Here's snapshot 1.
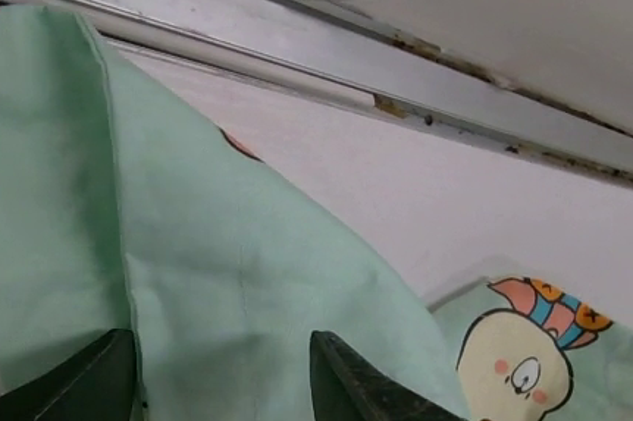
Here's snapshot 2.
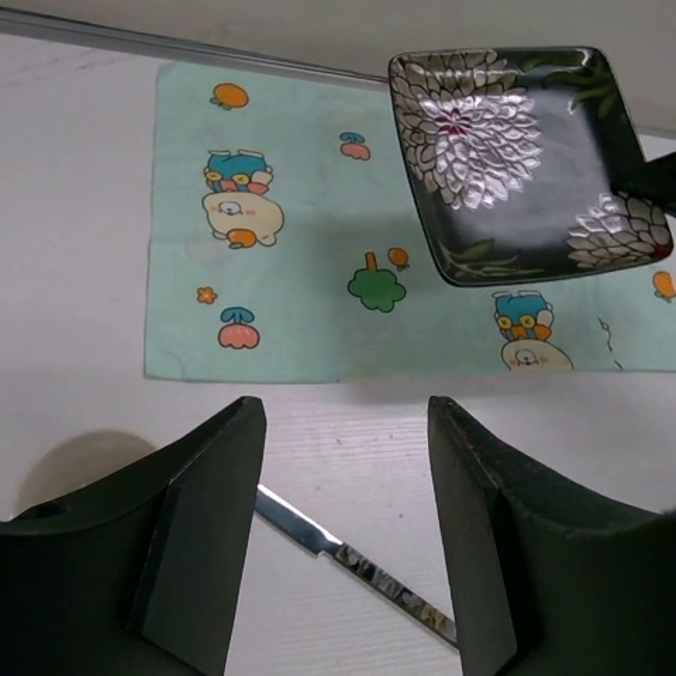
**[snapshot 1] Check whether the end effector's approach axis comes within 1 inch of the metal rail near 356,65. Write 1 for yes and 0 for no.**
0

